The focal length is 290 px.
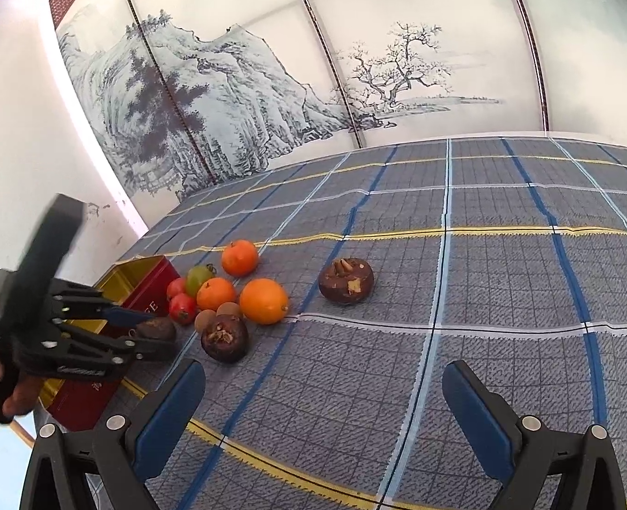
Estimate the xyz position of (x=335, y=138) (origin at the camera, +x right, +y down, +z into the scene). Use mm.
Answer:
(57, -314, 727)

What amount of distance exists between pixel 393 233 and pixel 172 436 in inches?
9.74

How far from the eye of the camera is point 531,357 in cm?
11.8

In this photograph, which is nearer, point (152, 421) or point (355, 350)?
point (152, 421)

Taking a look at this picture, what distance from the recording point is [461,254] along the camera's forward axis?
0.692 ft

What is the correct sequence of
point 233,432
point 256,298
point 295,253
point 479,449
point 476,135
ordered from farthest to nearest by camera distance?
point 476,135
point 295,253
point 256,298
point 233,432
point 479,449

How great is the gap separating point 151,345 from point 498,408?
232 millimetres

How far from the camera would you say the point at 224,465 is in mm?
129

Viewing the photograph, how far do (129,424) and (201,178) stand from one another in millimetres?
973

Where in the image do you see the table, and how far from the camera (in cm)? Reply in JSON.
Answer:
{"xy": [484, 289], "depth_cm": 17.3}

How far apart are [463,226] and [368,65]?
21.67 inches

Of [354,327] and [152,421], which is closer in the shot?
[152,421]

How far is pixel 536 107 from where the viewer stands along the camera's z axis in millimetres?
451

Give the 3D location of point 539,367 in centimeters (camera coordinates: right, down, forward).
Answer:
(12.4, 5.9, 11.1)

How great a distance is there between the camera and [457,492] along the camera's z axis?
0.08m

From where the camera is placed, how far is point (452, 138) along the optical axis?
0.47 meters

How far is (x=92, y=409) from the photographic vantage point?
0.19 meters

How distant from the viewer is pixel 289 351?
0.19m
